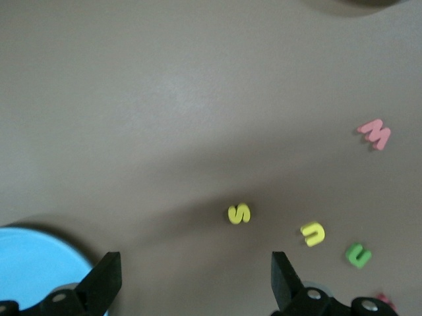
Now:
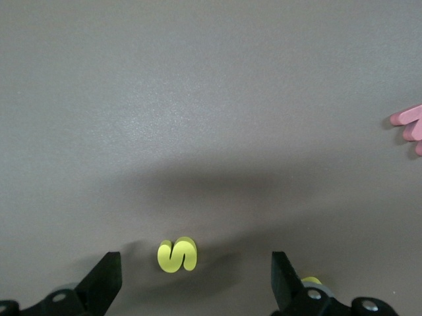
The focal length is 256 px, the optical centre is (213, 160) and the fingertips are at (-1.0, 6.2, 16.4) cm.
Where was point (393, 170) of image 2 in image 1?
[360, 159]
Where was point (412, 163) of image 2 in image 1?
[371, 153]
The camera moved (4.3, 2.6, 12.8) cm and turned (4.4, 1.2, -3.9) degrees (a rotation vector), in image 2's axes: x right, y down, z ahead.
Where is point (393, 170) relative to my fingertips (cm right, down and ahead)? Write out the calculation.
Same point in image 1: (360, 159)
Lens distortion: small
Corrected for the turn = (360, 159) rotated by (-4.4, -1.2, 3.9) degrees = (353, 188)
Parallax in x = 353 - 393 = -40 px
Pixels from centre = 353 - 213 = 140 px
Depth = (focal length * move right - pixels from centre * move ahead) / parallax = (256 * 4.3 - 140 * 12.8) / (-40) = (1100.8 - 1792) / (-40) = -691.2 / (-40) = 17.3 cm
Right of the camera = (x - centre x) * depth / focal length = (393 - 213) * 17.3 / 256 = 12.2 cm
Down from the camera = (y - centre y) * depth / focal length = (170 - 160) * 17.3 / 256 = 0.7 cm
From the fingertips = (right, down, depth) - fingertips = (12.2, 0.7, 17.3) - (-1.0, 6.2, 16.4) = (13.2, -5.5, 0.9) cm
Would the fingertips close on that exact spot? no
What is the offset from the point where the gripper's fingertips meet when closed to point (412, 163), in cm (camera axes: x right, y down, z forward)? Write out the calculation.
Same point in image 1: (371, 153)
Lens distortion: small
Corrected for the turn = (371, 153) rotated by (-4.4, -1.2, 3.9) degrees = (364, 183)
Parallax in x = 364 - 412 = -48 px
Pixels from centre = 364 - 213 = 151 px
Depth = (focal length * move right - pixels from centre * move ahead) / parallax = (256 * 4.3 - 151 * 12.8) / (-48) = (1100.8 - 1932.8) / (-48) = -832 / (-48) = 17.3 cm
Right of the camera ≈ 13.6 cm
Down from the camera ≈ 0.2 cm
From the fingertips = (right, down, depth) - fingertips = (13.6, 0.2, 17.3) - (-1.0, 6.2, 16.4) = (14.6, -6.0, 0.9) cm
Would the fingertips close on that exact spot? no
